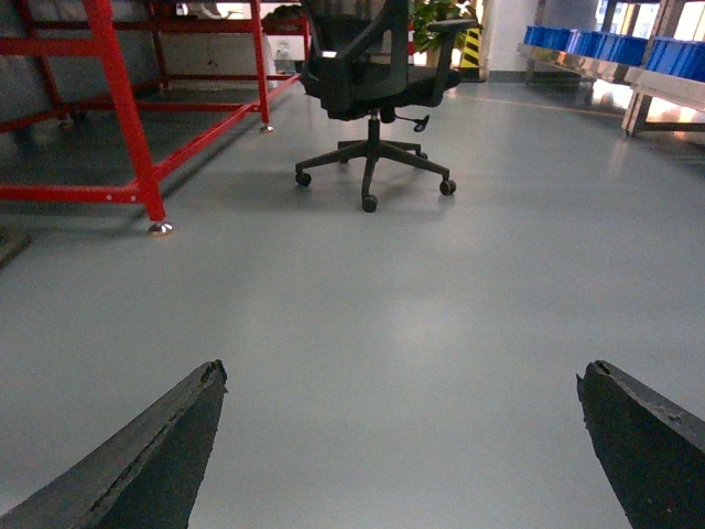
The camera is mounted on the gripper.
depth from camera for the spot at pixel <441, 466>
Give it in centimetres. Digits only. 73.5
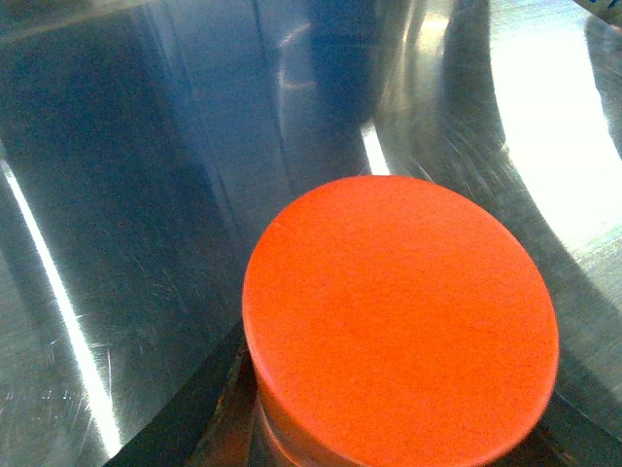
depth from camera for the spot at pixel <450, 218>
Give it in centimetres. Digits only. 6.5
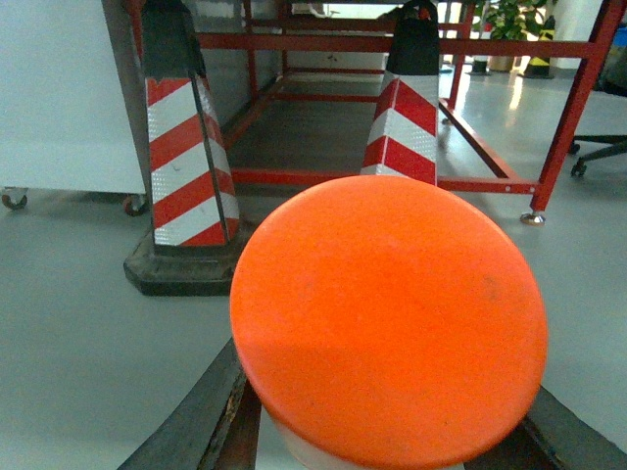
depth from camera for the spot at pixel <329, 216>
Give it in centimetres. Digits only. 6.5
